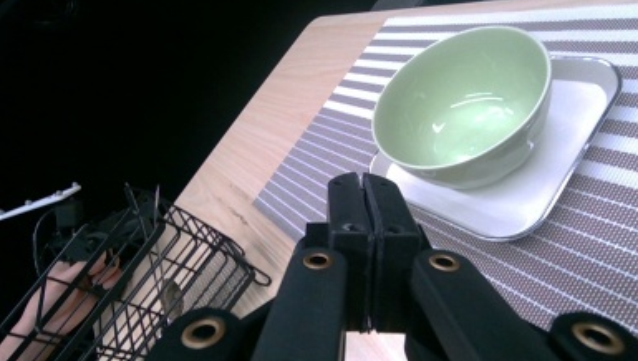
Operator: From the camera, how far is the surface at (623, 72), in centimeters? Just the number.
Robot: 24.9
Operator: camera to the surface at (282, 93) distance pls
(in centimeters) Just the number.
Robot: 54.6
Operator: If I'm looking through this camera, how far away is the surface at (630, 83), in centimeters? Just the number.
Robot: 24.2
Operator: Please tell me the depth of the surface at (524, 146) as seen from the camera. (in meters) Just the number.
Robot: 0.222
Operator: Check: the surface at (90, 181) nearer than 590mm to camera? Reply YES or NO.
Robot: NO
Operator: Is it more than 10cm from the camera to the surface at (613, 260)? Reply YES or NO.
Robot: YES
